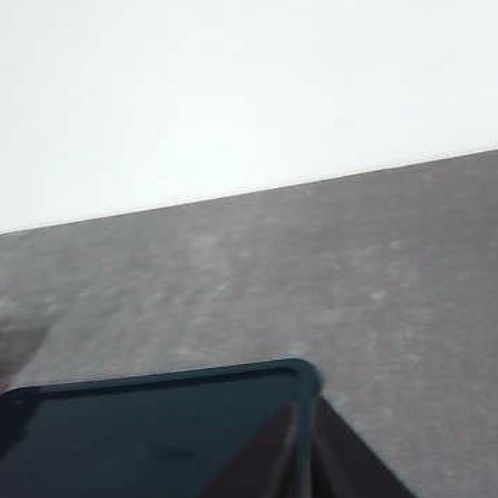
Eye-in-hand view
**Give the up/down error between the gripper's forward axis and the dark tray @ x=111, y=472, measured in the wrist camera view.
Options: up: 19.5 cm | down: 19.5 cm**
down: 19.5 cm

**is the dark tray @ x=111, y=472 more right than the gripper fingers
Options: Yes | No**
No

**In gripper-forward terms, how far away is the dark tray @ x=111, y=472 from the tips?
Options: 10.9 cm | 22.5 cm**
22.5 cm

